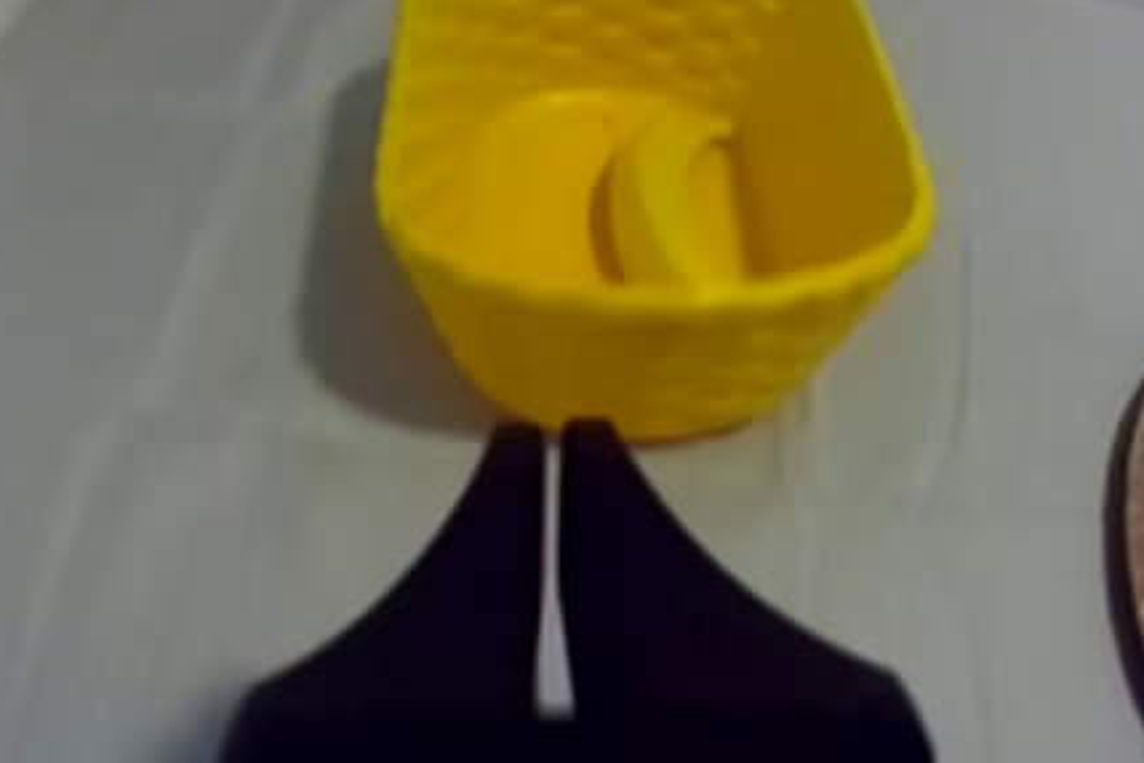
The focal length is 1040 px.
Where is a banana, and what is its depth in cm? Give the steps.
Position in the image: (678, 209)
Edge pixels: (612, 204), (731, 195)
Span in pixels = √((731 − 612)² + (204 − 195)²) = 119 px
True span ≈ 5.9 cm
Distance from the camera = focal length × true span ÷ span in pixels = 1040 × 5.9 ÷ 119 = 51.6 cm
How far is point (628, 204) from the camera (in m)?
0.487
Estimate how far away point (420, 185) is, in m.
0.433
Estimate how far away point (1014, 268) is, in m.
0.478
